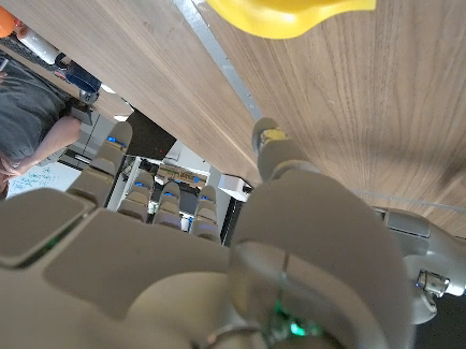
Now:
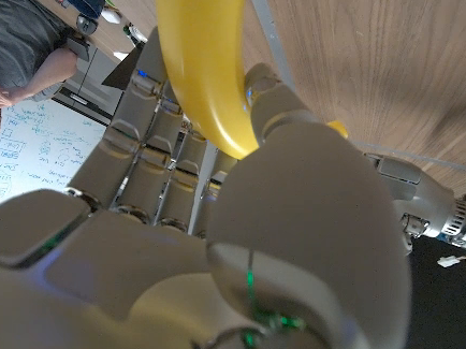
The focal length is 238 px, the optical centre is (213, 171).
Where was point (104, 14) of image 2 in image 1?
[104, 87]
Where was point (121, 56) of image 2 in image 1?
[122, 118]
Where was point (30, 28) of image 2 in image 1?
[38, 101]
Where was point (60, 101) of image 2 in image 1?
[65, 162]
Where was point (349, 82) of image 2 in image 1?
[332, 140]
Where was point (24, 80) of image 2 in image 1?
[30, 148]
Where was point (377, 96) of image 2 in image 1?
[361, 150]
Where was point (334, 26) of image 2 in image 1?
[306, 97]
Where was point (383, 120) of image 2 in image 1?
[374, 171]
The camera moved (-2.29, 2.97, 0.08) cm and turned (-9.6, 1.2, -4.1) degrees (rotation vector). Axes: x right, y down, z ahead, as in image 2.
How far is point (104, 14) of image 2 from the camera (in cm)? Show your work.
Match in image 1: (104, 87)
Lens distortion: small, but non-square pixels can throw off triangulation
Estimated depth ≈ 72.3 cm
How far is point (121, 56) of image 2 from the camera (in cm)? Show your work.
Match in image 1: (122, 118)
Lens distortion: small, but non-square pixels can throw off triangulation
Estimated depth ≈ 106.7 cm
